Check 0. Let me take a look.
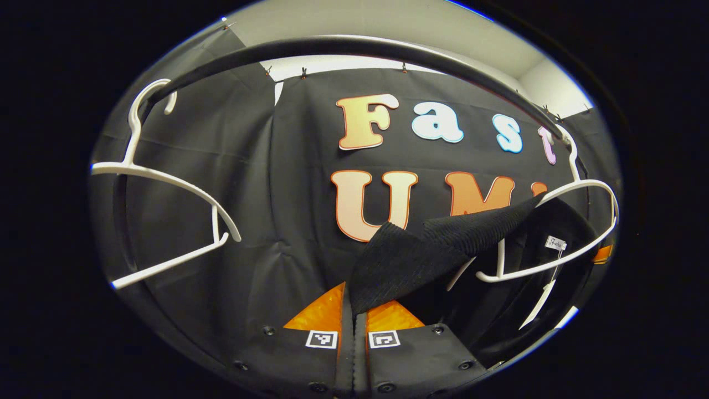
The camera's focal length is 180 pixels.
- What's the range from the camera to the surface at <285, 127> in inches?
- 29.8 inches.
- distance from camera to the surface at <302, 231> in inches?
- 29.7 inches.
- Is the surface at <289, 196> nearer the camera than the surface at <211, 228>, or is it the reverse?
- The surface at <211, 228>.
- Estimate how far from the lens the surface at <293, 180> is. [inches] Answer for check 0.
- 29.1 inches.
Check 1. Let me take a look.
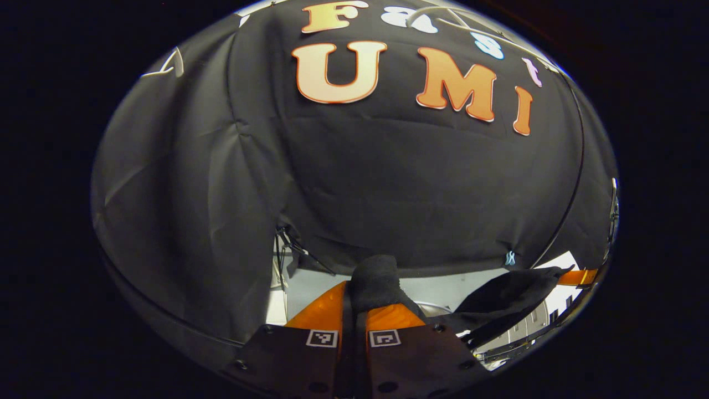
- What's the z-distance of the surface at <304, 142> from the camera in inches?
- 25.3 inches.
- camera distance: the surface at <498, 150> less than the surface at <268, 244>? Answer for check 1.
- Yes.
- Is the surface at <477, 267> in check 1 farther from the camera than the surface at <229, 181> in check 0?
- Yes.
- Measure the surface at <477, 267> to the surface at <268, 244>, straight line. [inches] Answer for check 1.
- 55.3 inches.
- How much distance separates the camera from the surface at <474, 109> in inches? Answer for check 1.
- 17.2 inches.
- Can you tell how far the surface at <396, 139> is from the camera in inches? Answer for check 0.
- 27.0 inches.
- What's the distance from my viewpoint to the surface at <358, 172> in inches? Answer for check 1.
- 27.7 inches.
